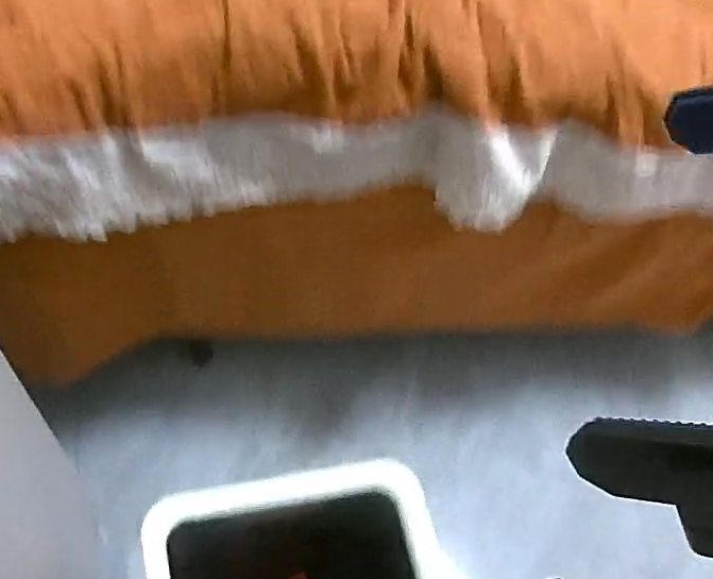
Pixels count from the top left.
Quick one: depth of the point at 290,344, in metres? 0.899 m
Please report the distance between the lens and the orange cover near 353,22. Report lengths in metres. 0.478 m
